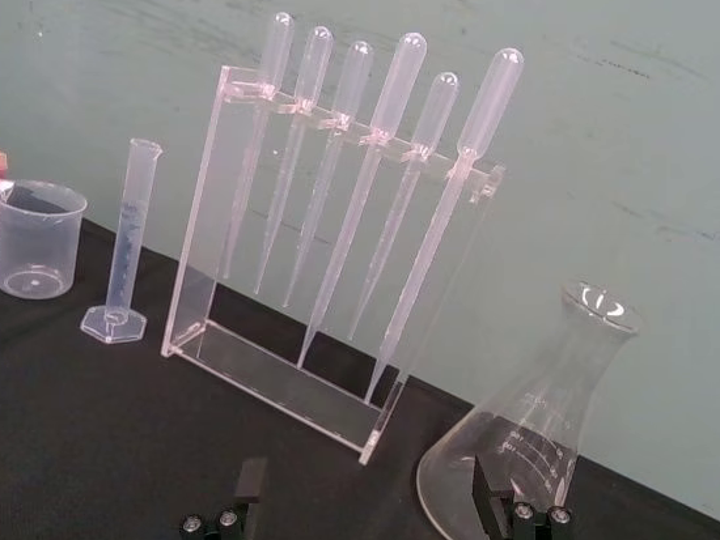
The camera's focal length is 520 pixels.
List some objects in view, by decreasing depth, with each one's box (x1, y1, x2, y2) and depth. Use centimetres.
- clear acrylic pipette rack: [162, 54, 504, 464], 41.9 cm
- plastic transfer pipette: [80, 139, 162, 344], 35.0 cm
- plastic transfer pipette: [223, 13, 295, 278], 27.3 cm
- plastic transfer pipette: [254, 26, 333, 294], 26.9 cm
- plastic transfer pipette: [283, 41, 373, 307], 26.1 cm
- plastic transfer pipette: [348, 72, 458, 340], 25.3 cm
- plastic transfer pipette: [298, 33, 427, 367], 24.8 cm
- plastic transfer pipette: [365, 48, 524, 403], 24.3 cm

